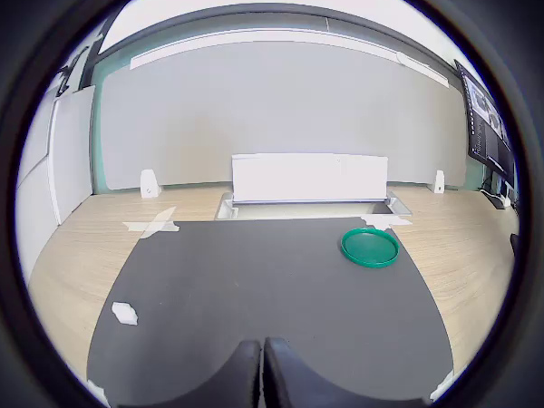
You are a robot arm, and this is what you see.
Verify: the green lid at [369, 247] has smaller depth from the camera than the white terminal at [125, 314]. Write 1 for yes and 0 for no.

0

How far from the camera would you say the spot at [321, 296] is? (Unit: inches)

9.7

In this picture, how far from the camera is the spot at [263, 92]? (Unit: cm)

42.4

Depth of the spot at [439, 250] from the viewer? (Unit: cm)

29.5

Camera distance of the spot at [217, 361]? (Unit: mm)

171

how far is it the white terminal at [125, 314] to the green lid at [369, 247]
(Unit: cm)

31.2

